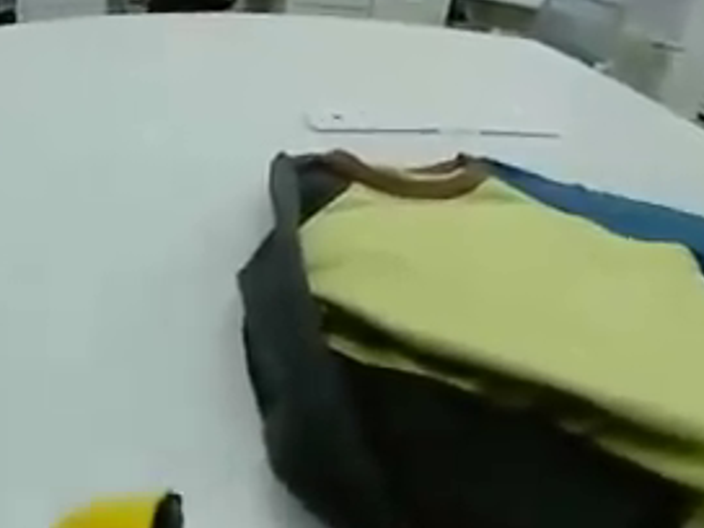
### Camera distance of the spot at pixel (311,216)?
352 mm

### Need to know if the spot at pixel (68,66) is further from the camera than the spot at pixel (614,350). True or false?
true

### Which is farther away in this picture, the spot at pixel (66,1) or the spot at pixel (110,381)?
the spot at pixel (66,1)

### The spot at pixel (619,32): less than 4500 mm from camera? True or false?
true

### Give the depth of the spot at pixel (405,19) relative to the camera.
2419 mm

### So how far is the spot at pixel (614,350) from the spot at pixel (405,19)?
2471 mm

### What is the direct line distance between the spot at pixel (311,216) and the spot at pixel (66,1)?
2091 mm

